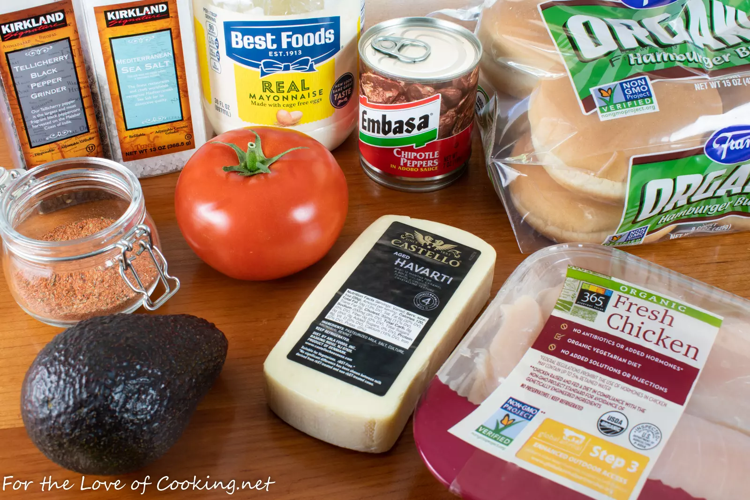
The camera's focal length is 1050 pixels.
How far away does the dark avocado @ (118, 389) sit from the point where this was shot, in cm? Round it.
41 centimetres
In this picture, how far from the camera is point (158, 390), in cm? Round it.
42 centimetres
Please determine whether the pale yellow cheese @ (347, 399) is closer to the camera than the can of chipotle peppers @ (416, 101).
yes
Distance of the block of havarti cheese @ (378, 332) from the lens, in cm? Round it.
47 centimetres
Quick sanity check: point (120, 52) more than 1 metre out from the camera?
no
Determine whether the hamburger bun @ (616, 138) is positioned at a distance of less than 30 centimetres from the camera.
no
